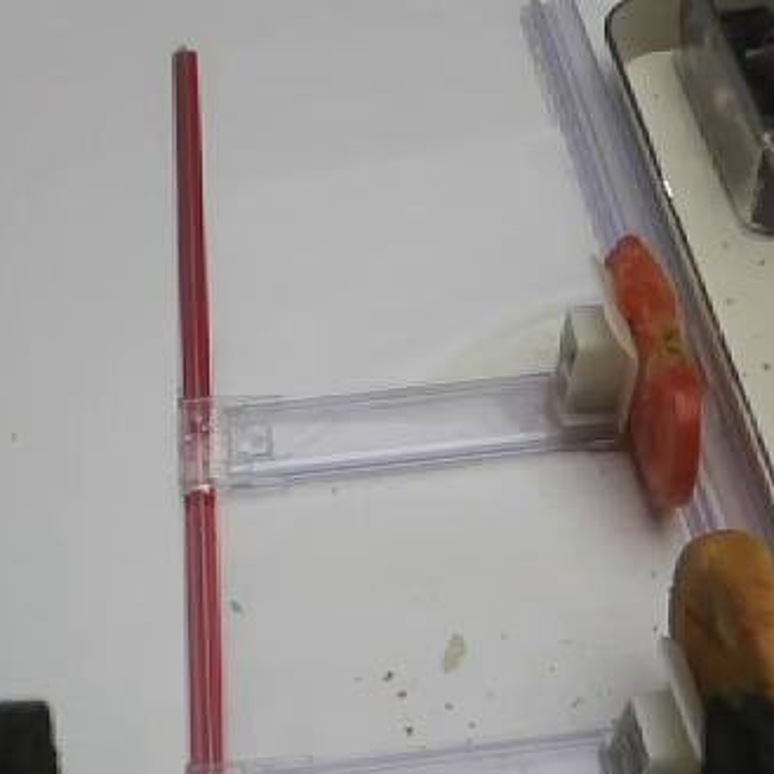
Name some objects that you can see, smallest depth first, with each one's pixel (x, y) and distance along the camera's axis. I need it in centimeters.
tomato slice: [666, 403], 35.0 cm
tomato slice: [643, 292], 36.7 cm

